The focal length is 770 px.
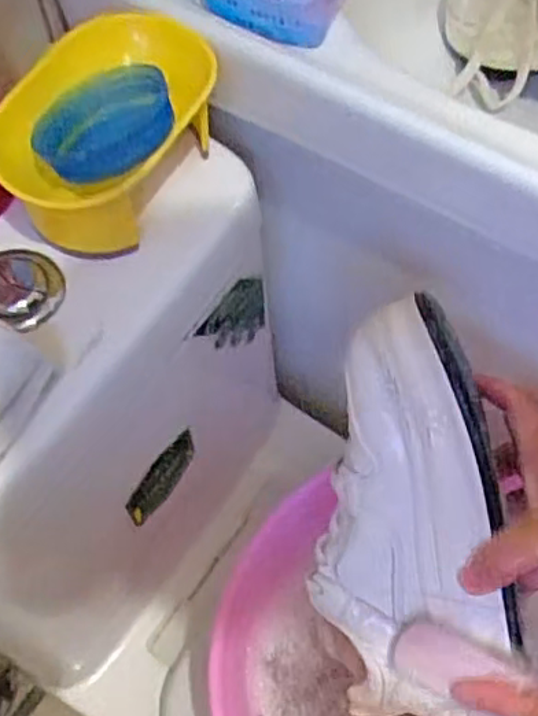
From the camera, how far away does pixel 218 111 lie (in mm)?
532

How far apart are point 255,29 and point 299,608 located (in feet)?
1.320

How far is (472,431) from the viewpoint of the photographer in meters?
0.369

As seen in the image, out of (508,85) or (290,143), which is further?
(508,85)

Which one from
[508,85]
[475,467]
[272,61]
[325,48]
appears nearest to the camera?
[475,467]

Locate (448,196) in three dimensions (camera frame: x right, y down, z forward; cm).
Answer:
(10.9, -9.5, 47.8)

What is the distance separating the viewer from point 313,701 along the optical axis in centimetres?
52.7

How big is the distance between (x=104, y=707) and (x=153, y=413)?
0.259 meters

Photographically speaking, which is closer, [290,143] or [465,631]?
[465,631]

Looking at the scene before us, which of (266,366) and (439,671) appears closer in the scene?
(439,671)

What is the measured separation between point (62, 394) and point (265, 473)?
346 millimetres

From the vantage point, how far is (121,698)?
635 mm

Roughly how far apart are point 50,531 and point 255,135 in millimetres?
322

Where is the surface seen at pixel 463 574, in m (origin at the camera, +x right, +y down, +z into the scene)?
(0.103, 0.115, 0.394)

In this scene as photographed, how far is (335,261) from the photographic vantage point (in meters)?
0.596

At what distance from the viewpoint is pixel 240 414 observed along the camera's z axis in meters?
0.753

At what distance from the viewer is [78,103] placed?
1.529 ft

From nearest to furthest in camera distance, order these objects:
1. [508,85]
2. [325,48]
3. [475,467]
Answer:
[475,467] → [325,48] → [508,85]

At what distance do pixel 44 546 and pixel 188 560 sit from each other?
160mm

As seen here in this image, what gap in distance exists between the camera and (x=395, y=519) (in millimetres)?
397

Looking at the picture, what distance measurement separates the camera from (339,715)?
0.524m

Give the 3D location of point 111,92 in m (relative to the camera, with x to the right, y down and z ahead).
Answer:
(-0.090, -0.150, 0.466)

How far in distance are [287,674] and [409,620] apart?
16.6 cm
